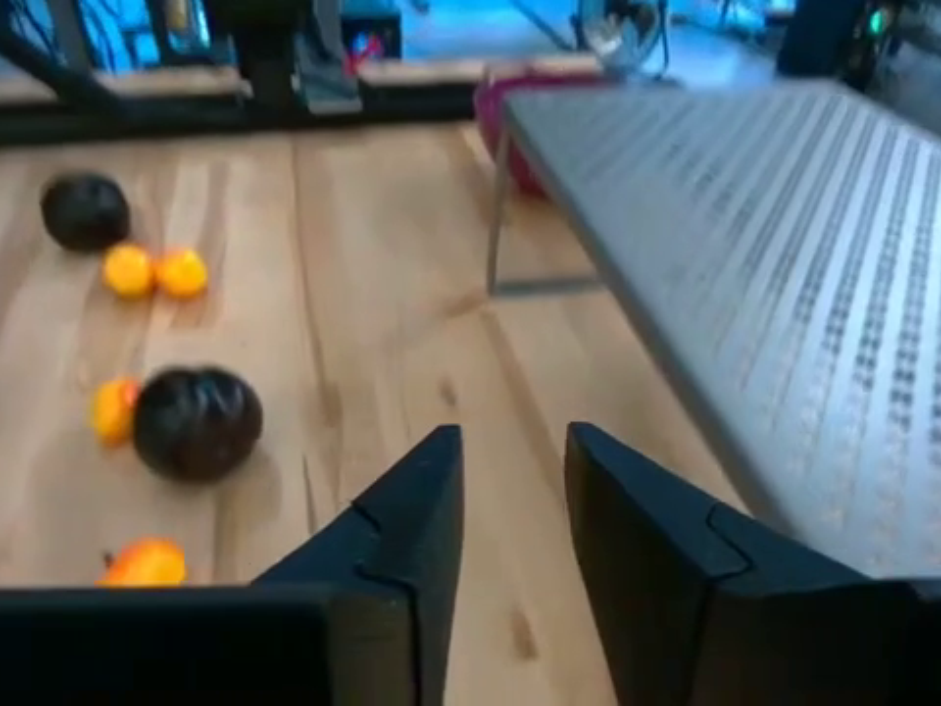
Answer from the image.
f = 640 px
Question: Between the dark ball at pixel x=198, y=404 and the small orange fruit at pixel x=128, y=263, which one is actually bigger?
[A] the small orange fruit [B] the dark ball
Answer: [B]

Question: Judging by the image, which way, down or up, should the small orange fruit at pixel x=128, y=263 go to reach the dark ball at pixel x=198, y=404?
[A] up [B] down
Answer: [B]

